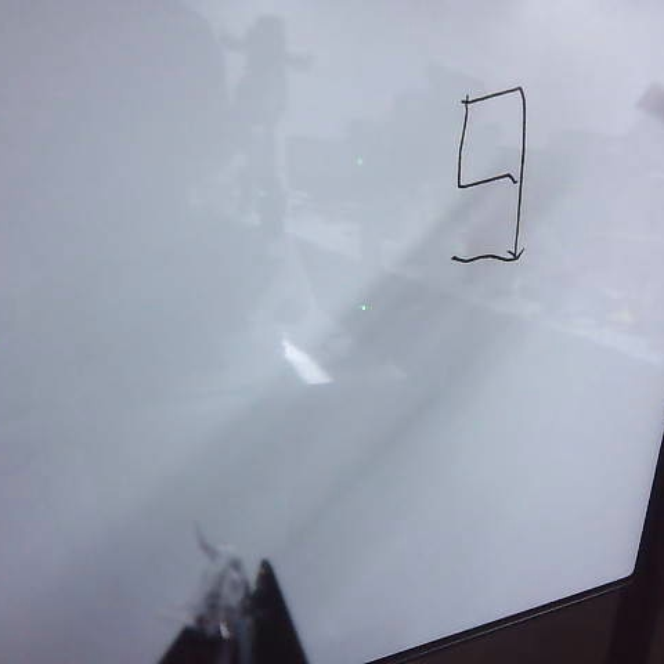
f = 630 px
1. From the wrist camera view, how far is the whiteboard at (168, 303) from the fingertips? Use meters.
0.329 m
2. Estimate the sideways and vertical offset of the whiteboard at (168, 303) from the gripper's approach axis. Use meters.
0.085 m to the left, 0.101 m down
